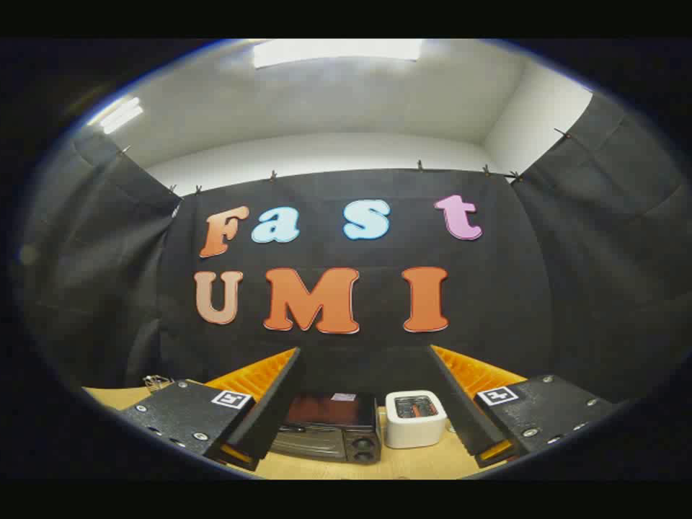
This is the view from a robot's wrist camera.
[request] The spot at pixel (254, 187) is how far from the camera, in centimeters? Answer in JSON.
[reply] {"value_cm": 117.0}
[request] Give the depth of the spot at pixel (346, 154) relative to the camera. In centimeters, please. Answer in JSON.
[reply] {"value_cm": 210.1}
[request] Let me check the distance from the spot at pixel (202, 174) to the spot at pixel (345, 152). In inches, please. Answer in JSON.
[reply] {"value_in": 61.5}
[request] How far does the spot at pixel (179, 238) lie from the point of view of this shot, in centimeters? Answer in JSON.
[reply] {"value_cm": 113.0}
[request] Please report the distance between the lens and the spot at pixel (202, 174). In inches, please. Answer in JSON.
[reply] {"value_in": 81.8}
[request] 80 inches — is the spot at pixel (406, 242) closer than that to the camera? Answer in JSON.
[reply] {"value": true}
